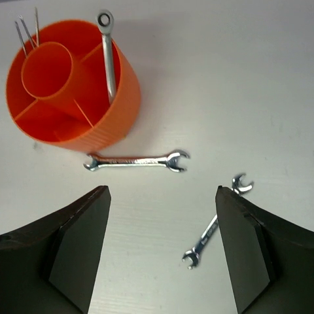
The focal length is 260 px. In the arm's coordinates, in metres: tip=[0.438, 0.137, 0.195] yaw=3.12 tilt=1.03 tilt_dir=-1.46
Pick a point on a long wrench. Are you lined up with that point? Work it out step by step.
Long wrench: pixel (138, 162)
Spot straight below the gripper: (194, 195)
Offset right in the image ≈ -0.076 m
Offset up in the image ≈ 0.046 m
Image right, in the arm's axes = (cos(yaw), sin(yaw)) = (cos(3.12), sin(3.12)) = (-1.000, 0.022)
Image up, in the arm's axes = (-sin(yaw), cos(yaw)) = (-0.022, -1.000)
Move = offset right × image right + offset up × image up = -0.076 × (-1.000, 0.022) + 0.046 × (-0.022, -1.000) = (0.075, -0.048) m
Target = tip + move = (0.438, 0.137) + (0.075, -0.048) = (0.513, 0.089) m
Length of the move = √(0.075² + (-0.048)²) = 0.089 m
Lined up (within 0.02 m)? 0.089 ≥ 0.02, so no
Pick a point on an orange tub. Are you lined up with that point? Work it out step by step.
Orange tub: pixel (72, 85)
Spot straight below the gripper: (194, 195)
Offset right in the image ≈ -0.111 m
Offset up in the image ≈ 0.112 m
Image right, in the arm's axes = (cos(yaw), sin(yaw)) = (cos(3.12), sin(3.12)) = (-1.000, 0.022)
Image up, in the arm's axes = (-sin(yaw), cos(yaw)) = (-0.022, -1.000)
Move = offset right × image right + offset up × image up = -0.111 × (-1.000, 0.022) + 0.112 × (-0.022, -1.000) = (0.109, -0.114) m
Target = tip + move = (0.438, 0.137) + (0.109, -0.114) = (0.547, 0.023) m
Length of the move = √(0.109² + (-0.114)²) = 0.158 m
Lined up (within 0.02 m)? 0.158 ≥ 0.02, so no
